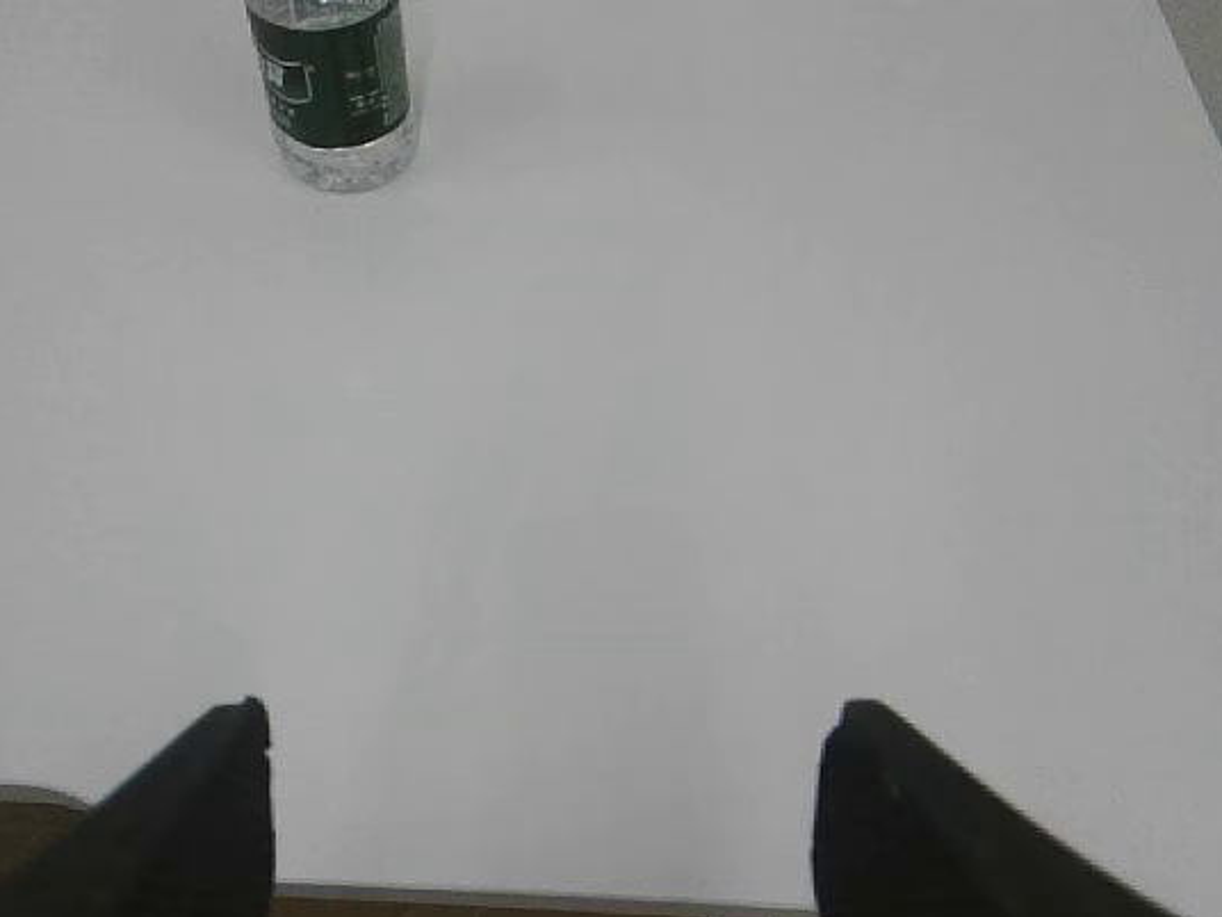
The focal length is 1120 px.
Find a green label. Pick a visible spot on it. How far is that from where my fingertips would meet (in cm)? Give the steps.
Where the fingertips would meet: at (536, 741), depth ≈ 12.1 cm
Green label: at (338, 90), depth ≈ 43.2 cm
Forward = object depth - fingertip depth = 43.2 - 12.1 = 31.1 cm
Right of the fingertips ≈ -7.9 cm
Down from the fingertips ≈ -18.6 cm
Total distance = √(forward² + right² + down²) = √(31.1² + (-7.9)² + (-18.6)²) = 37.1 cm
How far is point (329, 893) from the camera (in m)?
0.331
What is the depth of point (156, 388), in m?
0.419
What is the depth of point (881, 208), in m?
0.481
